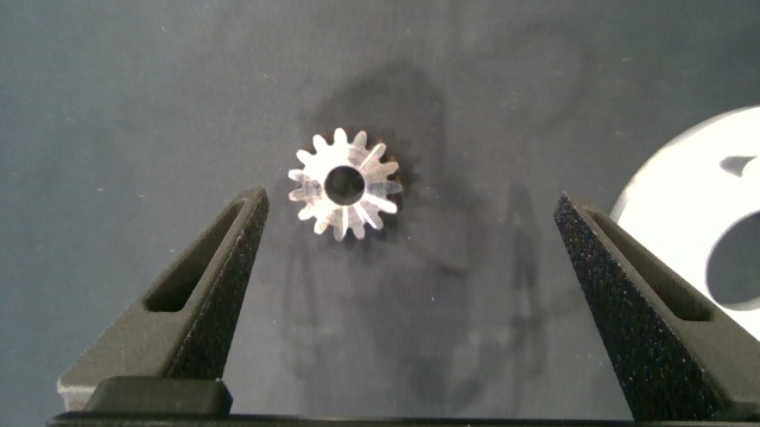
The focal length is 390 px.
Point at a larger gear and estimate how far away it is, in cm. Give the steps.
Position in the image: (349, 212)
Endpoints: (344, 132), (344, 235)
Apparent size = 235 − 132 = 103 px
Actual size ≈ 4.3 cm
Distance = focal length × actual size / apparent size = 390 × 4.3 / 103 = 16.3 cm
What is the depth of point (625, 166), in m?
0.173
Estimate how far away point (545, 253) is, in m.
0.184
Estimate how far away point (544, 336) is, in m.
0.196
